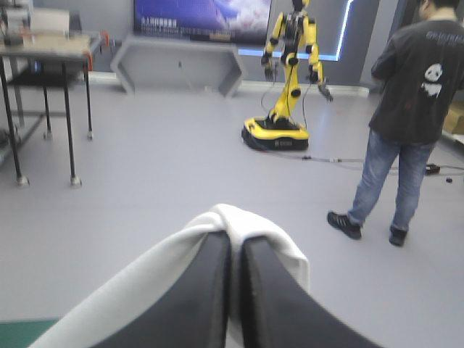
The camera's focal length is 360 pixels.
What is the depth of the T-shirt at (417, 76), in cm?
185.4
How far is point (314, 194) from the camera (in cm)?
291.5
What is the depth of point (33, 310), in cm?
165.9
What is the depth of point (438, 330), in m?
1.770
